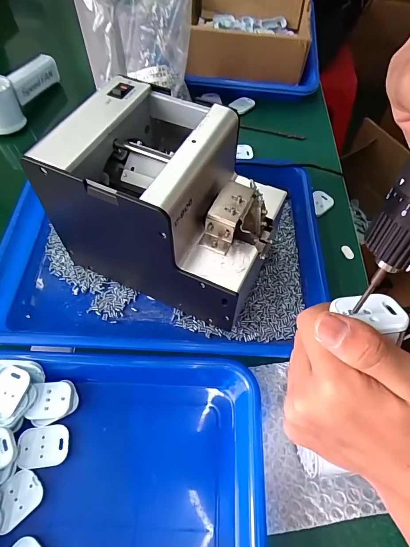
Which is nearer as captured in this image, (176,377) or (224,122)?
(224,122)

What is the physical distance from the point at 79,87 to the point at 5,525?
118.1 cm

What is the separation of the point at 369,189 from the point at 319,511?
107.5cm

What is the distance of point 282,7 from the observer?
2.135 feet

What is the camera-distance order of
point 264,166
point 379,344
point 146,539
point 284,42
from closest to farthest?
point 379,344, point 146,539, point 264,166, point 284,42

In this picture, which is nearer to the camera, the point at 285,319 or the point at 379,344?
the point at 379,344

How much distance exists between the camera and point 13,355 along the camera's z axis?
300mm

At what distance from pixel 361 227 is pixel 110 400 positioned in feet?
3.424

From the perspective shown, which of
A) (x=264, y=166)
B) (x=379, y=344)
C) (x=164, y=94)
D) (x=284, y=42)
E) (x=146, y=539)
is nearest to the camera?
(x=379, y=344)

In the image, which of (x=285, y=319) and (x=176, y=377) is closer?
(x=176, y=377)

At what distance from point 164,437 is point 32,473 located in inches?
4.09

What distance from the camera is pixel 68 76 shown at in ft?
3.460

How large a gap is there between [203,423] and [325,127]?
453 millimetres

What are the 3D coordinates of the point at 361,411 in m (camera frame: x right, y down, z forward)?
(0.082, 0.072, 0.183)

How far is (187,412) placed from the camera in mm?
308

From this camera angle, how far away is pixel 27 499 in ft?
0.867

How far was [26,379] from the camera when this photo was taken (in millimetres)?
294

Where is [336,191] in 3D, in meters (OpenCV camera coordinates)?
(0.167, -0.104, 0.447)

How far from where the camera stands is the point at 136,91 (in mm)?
295

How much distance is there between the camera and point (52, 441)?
0.933 feet

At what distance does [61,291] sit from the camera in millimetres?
360

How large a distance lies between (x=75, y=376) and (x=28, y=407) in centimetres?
4.3

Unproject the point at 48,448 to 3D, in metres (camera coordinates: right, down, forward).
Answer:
(-0.126, 0.141, 0.282)
